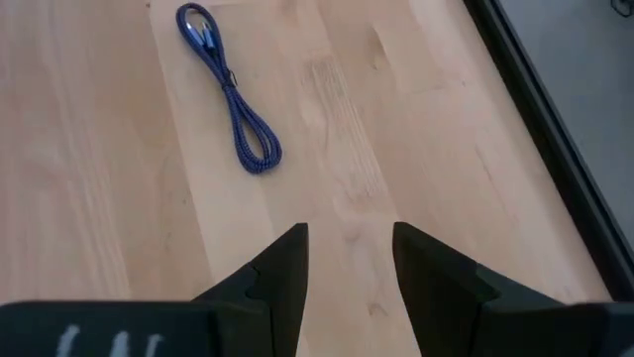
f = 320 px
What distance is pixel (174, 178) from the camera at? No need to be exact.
about 0.22 m
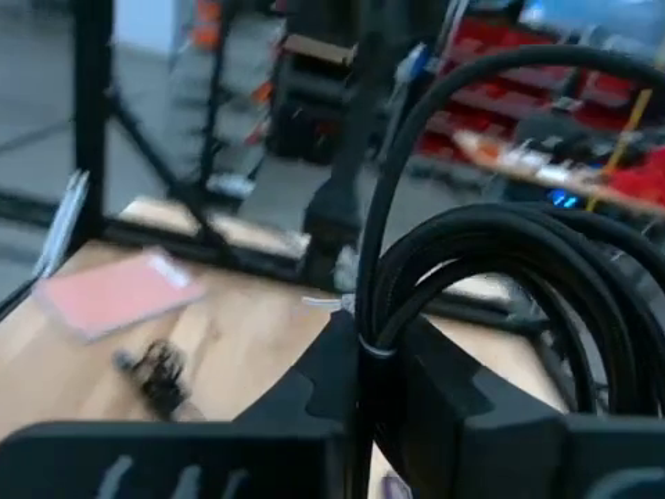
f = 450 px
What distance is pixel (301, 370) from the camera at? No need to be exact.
about 0.07 m
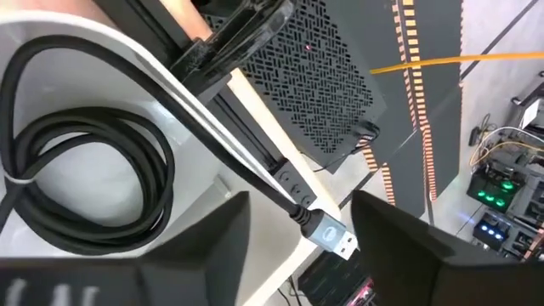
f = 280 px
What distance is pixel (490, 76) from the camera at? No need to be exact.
about 2.39 m
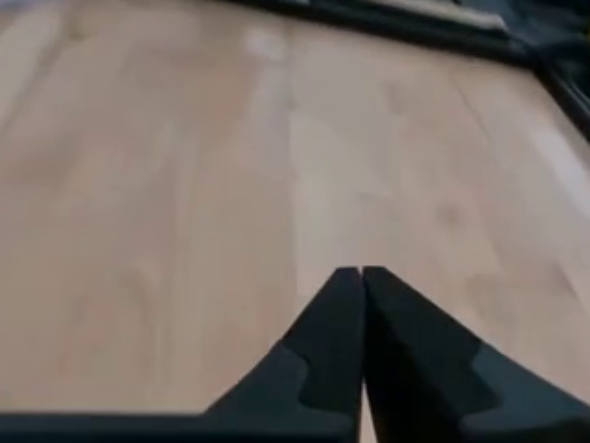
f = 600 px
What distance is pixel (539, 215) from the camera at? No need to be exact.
about 0.45 m
